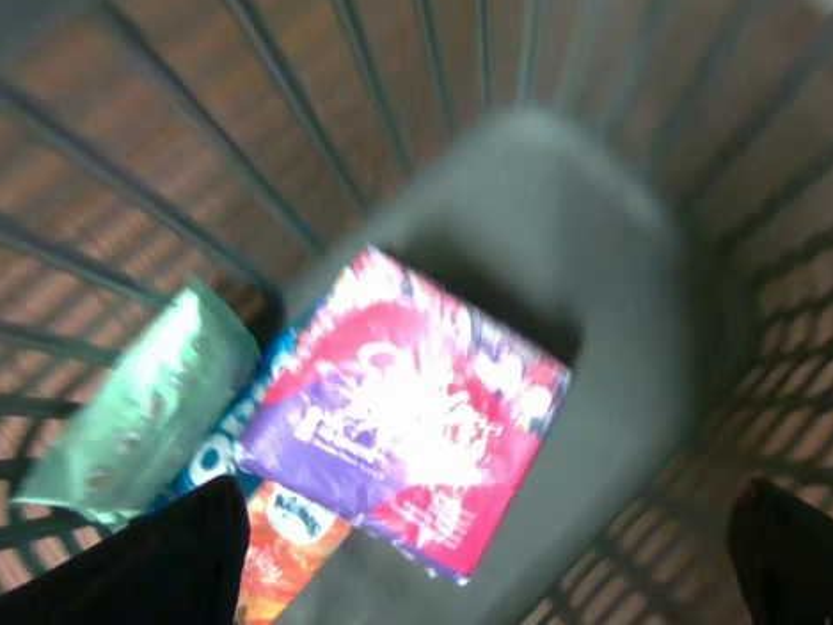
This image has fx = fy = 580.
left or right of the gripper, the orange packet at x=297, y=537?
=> left
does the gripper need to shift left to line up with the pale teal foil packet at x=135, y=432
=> yep
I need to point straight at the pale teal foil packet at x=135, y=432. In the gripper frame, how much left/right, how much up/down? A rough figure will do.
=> 0.16 metres left; 0.10 metres down.
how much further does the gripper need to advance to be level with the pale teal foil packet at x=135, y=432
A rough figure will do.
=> 0.14 metres forward.
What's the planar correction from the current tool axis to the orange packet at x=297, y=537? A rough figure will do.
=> 0.10 metres left; 0.17 metres down.
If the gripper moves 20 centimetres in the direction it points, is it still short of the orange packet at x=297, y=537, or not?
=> nope
